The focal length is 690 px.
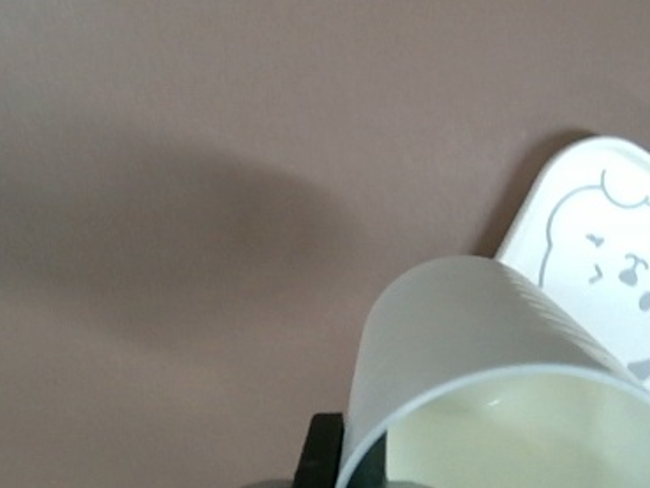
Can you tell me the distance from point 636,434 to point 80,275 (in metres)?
0.213

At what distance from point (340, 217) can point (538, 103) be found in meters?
0.101

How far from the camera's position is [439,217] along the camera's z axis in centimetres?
29.6

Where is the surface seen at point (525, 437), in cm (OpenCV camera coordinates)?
(5.8, 5.6, 19.4)

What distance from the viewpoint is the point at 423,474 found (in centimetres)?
19.6

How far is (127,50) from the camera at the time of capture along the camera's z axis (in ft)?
0.873

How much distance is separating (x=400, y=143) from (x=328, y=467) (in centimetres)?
17.5

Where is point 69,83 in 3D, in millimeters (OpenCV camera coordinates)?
(-96, -61, 266)

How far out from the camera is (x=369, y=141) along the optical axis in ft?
0.936

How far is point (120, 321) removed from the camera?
11.27 inches

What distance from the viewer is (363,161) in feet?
0.941

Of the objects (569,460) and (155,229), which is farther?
(155,229)

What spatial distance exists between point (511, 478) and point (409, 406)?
8.1 centimetres

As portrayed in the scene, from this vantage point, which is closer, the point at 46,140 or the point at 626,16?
the point at 46,140

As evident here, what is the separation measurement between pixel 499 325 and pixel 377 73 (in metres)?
0.163

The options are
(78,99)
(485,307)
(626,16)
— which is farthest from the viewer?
(626,16)

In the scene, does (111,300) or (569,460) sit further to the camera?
(111,300)

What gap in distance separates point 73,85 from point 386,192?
130mm

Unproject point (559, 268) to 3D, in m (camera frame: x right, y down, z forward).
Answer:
(0.107, 0.011, 0.305)

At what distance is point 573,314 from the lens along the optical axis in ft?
1.020

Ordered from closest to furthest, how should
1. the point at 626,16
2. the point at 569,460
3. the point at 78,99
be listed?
the point at 569,460, the point at 78,99, the point at 626,16

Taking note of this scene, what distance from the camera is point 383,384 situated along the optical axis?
0.464 feet

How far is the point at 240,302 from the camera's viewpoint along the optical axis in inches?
11.47
